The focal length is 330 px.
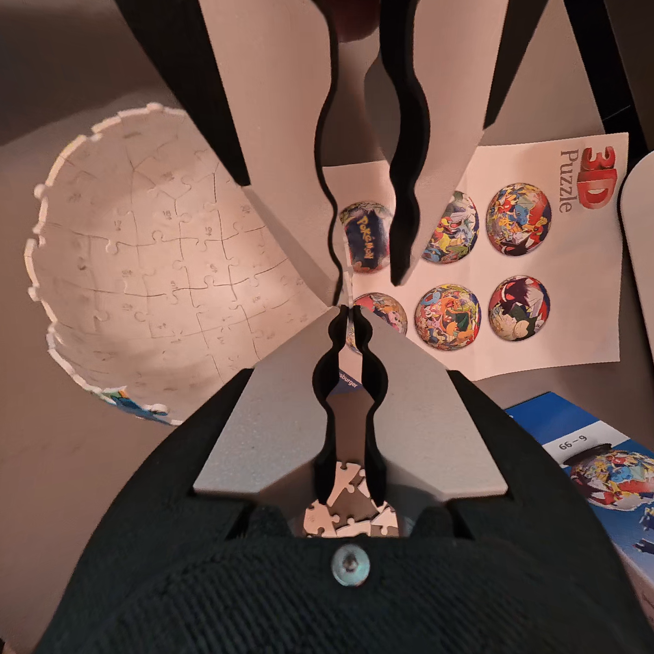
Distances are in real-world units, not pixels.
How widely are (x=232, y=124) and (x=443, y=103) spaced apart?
0.183 feet

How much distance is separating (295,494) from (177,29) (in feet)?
0.31

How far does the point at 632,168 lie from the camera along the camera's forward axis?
7.79 inches

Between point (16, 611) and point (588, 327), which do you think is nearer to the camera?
point (588, 327)

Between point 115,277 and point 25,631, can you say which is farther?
point 25,631

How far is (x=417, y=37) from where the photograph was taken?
0.253ft

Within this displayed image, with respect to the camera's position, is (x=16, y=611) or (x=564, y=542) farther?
(x=16, y=611)

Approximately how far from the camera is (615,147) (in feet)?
0.64

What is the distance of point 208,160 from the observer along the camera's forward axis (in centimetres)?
17.2

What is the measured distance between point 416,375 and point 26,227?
268mm

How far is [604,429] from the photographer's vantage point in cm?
16.8

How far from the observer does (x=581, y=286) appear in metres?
0.21

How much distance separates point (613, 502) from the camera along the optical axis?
13.1cm

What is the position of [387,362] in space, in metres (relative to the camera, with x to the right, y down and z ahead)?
(0.019, 0.011, 0.096)

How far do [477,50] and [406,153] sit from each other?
2.9 centimetres

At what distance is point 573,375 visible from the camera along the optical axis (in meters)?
0.22

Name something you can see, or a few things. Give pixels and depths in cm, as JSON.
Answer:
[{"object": "blue puzzle box", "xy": [636, 496], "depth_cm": 12.9}, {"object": "picture leaflet", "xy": [573, 284], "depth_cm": 21.1}]

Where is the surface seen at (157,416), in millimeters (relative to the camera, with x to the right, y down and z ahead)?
(-63, 35, 129)
